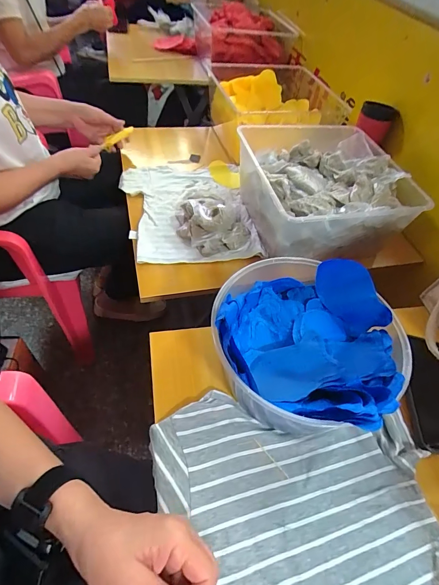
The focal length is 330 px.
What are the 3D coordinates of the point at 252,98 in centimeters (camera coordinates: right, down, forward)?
(9.9, -57.5, 98.7)

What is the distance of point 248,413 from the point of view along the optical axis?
0.411 m

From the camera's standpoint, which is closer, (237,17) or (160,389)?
(160,389)

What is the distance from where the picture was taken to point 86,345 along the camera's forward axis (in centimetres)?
104.3

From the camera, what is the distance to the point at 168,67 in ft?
3.849

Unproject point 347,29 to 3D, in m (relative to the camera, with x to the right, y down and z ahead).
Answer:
(0.372, -0.763, 0.970)

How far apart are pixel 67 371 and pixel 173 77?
3.330 ft

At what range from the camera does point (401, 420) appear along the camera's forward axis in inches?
17.17

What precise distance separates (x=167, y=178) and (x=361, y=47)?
29.45 inches

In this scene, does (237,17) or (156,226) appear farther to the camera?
(237,17)

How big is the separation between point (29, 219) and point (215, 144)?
59.5cm

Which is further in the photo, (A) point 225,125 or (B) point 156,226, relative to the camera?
(A) point 225,125

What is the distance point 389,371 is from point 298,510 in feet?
0.594

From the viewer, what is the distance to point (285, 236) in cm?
58.4

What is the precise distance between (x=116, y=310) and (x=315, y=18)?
1.069 meters

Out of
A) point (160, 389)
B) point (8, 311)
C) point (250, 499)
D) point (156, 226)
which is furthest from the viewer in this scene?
point (8, 311)

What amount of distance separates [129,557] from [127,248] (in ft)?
1.868

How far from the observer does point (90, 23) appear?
1.121 m

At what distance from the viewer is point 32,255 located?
2.269 feet

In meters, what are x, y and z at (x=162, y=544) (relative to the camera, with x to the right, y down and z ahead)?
(-0.044, 0.196, 0.259)

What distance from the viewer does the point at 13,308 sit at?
43.67 inches

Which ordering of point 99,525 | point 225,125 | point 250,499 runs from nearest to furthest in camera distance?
point 99,525, point 250,499, point 225,125

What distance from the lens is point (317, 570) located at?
328 mm
